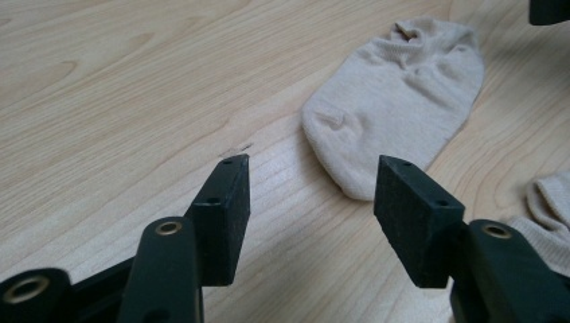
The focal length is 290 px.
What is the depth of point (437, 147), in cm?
17.0
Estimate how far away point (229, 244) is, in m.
0.074
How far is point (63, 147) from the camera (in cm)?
14.8
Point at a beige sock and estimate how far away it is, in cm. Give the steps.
Pixel: (389, 109)
Edge pixels: (351, 54), (442, 145)
Span in pixels = √((442 - 351)² + (145 - 54)²) = 129 px
Real span ≈ 8.6 cm
Distance from the camera = focal length · real span / span in pixels = 290 · 8.6 / 129 = 19.3 cm
